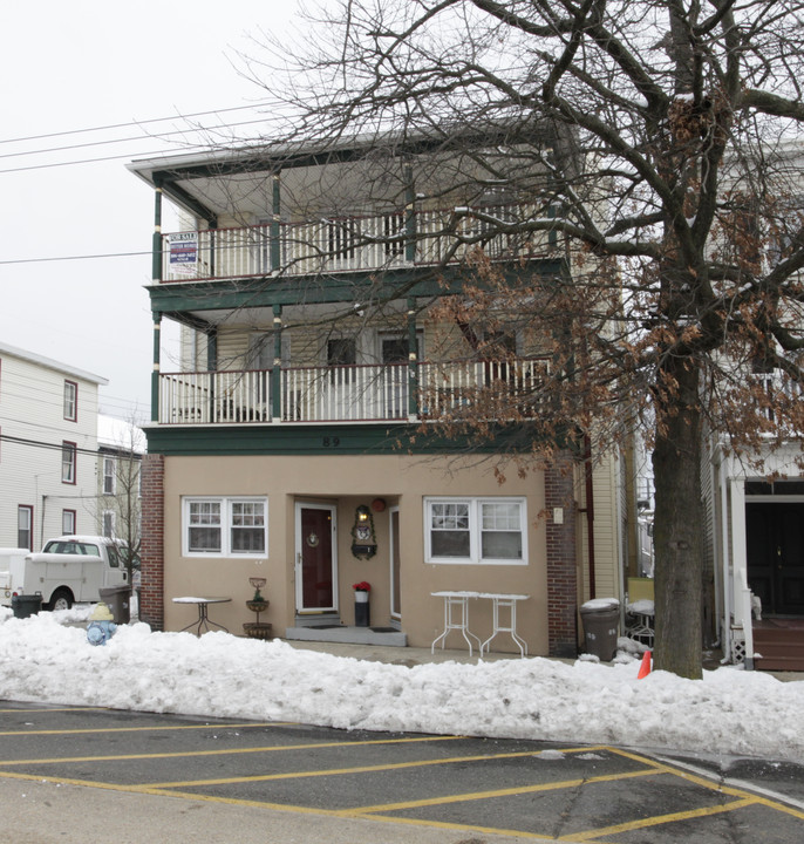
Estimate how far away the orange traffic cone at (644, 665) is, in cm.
939.5
